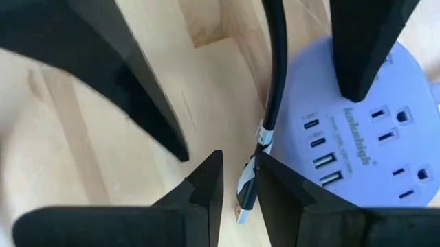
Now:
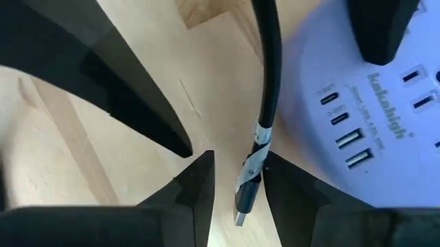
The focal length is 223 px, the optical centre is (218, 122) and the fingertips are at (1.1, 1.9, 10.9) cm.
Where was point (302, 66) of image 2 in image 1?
[291, 93]
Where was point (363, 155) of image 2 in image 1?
[334, 176]
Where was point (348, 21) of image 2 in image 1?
[332, 63]
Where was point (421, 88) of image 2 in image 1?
[384, 125]
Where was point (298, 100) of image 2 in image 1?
[286, 122]
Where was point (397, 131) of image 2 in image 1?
[363, 158]
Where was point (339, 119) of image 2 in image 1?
[317, 142]
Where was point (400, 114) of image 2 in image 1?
[367, 144]
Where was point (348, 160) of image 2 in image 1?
[322, 179]
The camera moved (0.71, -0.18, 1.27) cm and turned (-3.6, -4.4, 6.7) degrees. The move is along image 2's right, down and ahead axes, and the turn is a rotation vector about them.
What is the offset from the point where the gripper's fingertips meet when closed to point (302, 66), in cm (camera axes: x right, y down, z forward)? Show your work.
Match in image 1: (291, 93)
Lens distortion: small
Corrected for the turn = (291, 93) rotated by (3.6, 4.4, -6.7) degrees = (307, 68)
Parallax in x = 307 - 302 = 5 px, too small to triangulate
Depth ≈ 10.2 cm
Right of the camera = (x - centre x) × depth / focal length = (302 - 218) × 10.2 / 223 = 3.8 cm
Down from the camera = (y - centre y) × depth / focal length = (66 - 122) × 10.2 / 223 = -2.6 cm
From the fingertips = (right, down, depth) - fingertips = (3.8, -2.6, 10.2) - (1.1, 1.9, 10.9) = (2.7, -4.5, -0.7) cm
Would the fingertips close on that exact spot? no
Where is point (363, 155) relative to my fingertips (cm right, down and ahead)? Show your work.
Match in image 1: (334, 176)
Lens distortion: small
Corrected for the turn = (334, 176) rotated by (3.6, 4.4, -6.7) degrees = (360, 148)
Parallax in y = 148 - 155 = -7 px, too small to triangulate
Depth ≈ 10.3 cm
Right of the camera = (x - centre x) × depth / focal length = (363 - 218) × 10.3 / 223 = 6.7 cm
Down from the camera = (y - centre y) × depth / focal length = (155 - 122) × 10.3 / 223 = 1.5 cm
From the fingertips = (right, down, depth) - fingertips = (6.7, 1.5, 10.3) - (1.1, 1.9, 10.9) = (5.6, -0.4, -0.6) cm
Would the fingertips close on that exact spot? no
